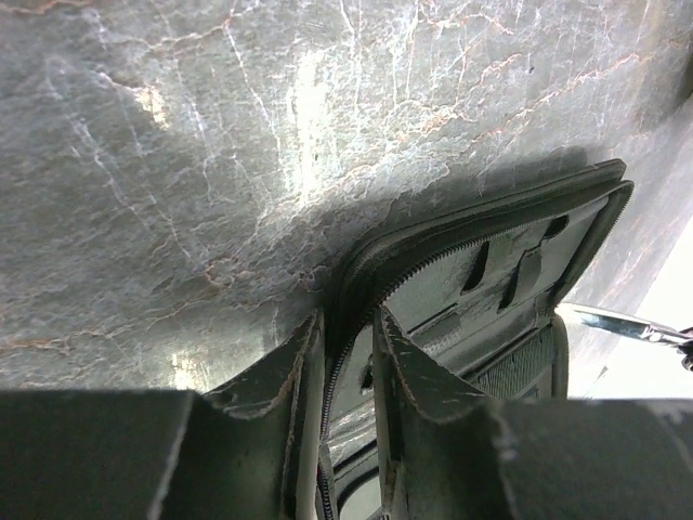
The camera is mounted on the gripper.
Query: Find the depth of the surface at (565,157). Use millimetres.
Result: 223
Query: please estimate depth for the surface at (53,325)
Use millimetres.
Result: 93
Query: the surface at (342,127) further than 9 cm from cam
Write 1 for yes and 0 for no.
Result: 1
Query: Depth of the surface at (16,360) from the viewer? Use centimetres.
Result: 9.2
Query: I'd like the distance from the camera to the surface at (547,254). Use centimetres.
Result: 25.2
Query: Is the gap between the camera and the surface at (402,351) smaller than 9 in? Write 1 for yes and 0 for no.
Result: 1
